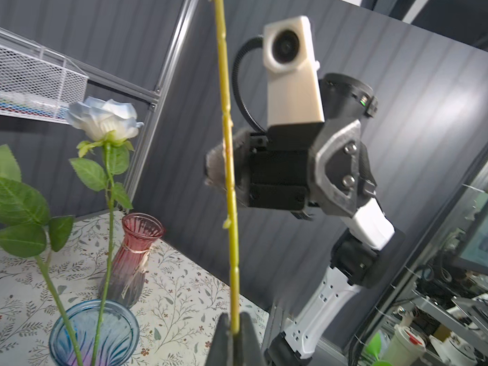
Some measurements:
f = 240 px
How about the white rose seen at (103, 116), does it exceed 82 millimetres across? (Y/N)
N
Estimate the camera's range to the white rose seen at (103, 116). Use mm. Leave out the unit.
309
